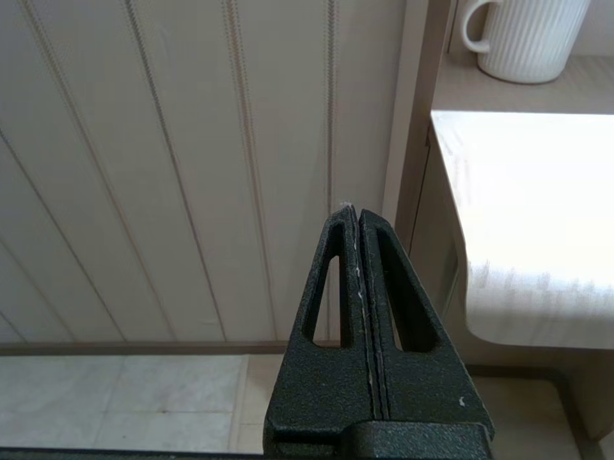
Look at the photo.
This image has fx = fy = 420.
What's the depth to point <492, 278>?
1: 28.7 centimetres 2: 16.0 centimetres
1

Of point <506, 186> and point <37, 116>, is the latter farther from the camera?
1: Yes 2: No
1

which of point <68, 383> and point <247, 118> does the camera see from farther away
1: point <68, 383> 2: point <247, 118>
1

